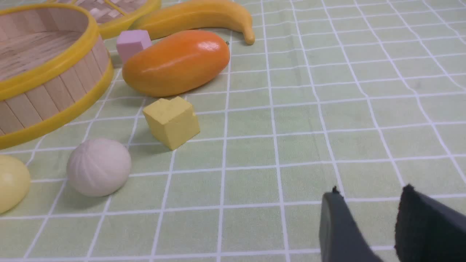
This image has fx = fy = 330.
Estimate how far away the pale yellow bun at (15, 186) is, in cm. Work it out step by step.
Real span ~ 4.1 cm
Opposite edges: (15, 158), (15, 206)
Span in the image = 206 - 158 = 48 px
Distance from the camera = focal length * real span / span in the image = 330 * 4.1 / 48 = 28.2 cm
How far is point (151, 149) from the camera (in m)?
0.322
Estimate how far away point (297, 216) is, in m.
0.252
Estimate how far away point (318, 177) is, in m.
0.277
